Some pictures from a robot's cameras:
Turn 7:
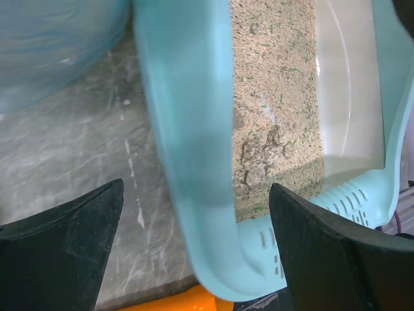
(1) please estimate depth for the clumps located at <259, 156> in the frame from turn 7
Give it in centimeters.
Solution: Approx. 36.7 centimetres.
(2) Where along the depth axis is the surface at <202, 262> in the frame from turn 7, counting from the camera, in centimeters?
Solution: Approx. 23.8 centimetres.
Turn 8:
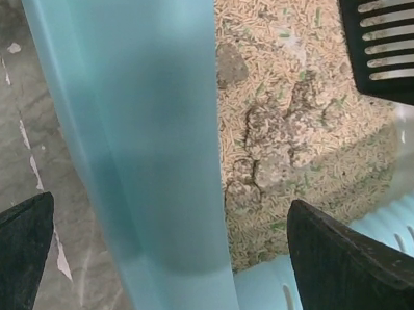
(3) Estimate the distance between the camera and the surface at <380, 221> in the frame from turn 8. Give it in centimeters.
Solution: Approx. 27.0 centimetres.
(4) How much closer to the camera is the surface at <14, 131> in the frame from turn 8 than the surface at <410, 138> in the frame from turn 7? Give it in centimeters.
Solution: 34.8 centimetres.
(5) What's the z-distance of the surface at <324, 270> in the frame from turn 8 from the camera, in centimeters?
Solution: Approx. 11.0 centimetres.
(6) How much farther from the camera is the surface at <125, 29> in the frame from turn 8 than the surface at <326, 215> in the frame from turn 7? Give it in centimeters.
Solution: 4.6 centimetres.
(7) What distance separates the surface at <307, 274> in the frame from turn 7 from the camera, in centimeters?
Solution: Approx. 9.2 centimetres.
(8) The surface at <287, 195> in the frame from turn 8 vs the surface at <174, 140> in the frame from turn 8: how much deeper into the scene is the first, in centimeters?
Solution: Approx. 19.2 centimetres.
